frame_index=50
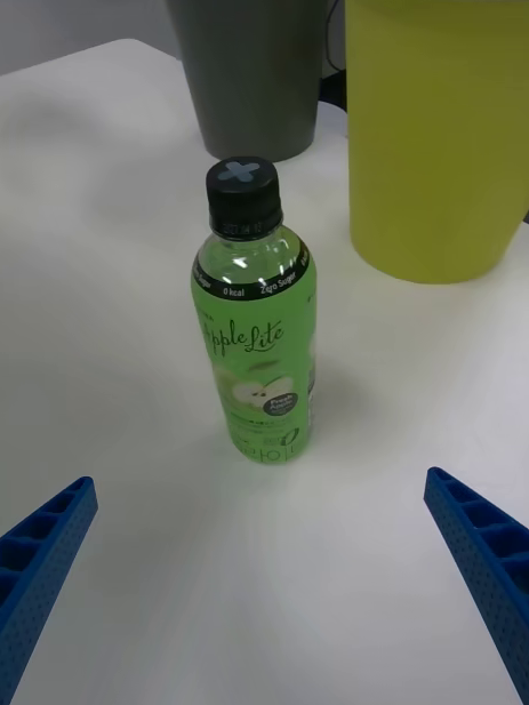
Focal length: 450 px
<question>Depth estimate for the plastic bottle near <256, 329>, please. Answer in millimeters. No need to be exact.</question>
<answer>210 mm</answer>
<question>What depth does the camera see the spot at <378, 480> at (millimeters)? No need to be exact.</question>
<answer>310 mm</answer>
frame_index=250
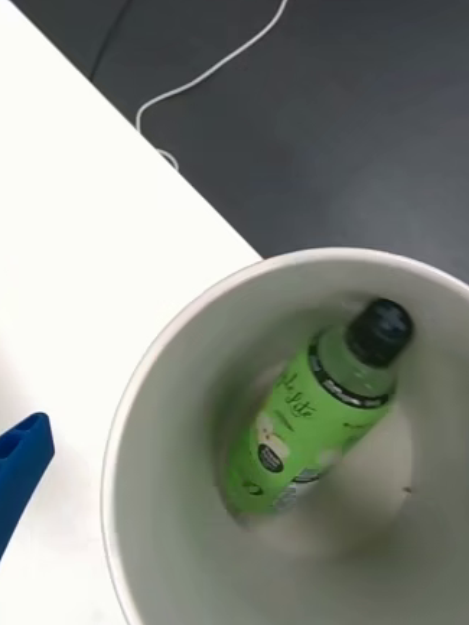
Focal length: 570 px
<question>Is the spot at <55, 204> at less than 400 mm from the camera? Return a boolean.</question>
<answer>False</answer>
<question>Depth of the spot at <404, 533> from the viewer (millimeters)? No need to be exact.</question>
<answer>404 mm</answer>
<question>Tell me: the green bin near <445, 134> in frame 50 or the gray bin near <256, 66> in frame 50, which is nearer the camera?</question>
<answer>The green bin</answer>
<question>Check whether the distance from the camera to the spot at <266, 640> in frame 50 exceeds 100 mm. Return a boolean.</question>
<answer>True</answer>
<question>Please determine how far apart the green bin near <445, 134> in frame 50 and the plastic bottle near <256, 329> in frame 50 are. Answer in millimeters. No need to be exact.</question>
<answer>220 mm</answer>
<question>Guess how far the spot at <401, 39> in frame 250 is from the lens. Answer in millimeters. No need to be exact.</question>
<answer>1340 mm</answer>
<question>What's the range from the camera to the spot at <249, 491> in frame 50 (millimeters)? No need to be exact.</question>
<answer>310 mm</answer>
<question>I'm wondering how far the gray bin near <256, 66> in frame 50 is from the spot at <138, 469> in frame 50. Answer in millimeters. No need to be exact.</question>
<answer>440 mm</answer>
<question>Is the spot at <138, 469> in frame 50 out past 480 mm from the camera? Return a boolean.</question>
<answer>False</answer>
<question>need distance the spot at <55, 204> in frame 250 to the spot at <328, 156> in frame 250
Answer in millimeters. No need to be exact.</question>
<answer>895 mm</answer>
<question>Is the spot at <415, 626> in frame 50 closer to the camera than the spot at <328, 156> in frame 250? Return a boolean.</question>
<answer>True</answer>
